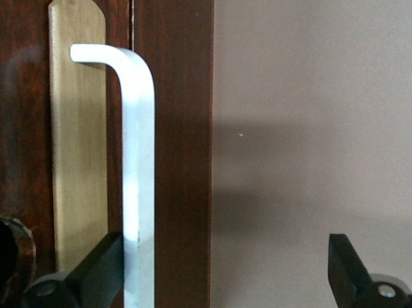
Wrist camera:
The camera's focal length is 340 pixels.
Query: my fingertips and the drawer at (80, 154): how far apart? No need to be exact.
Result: 3 in
